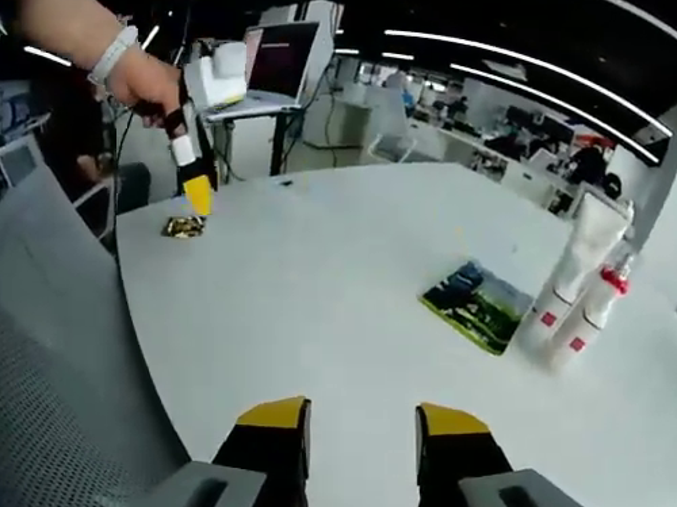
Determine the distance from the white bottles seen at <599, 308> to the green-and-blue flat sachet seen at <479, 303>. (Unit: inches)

~5.9 inches.

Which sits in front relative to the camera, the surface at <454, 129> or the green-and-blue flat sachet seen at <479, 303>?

The green-and-blue flat sachet seen at <479, 303>.

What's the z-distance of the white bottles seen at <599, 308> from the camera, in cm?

~18.8 centimeters.

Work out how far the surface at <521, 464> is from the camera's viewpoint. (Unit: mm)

~150 millimeters.

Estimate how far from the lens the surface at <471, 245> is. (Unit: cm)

~45.5 centimeters.

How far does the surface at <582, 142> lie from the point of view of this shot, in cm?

~319.4 centimeters.

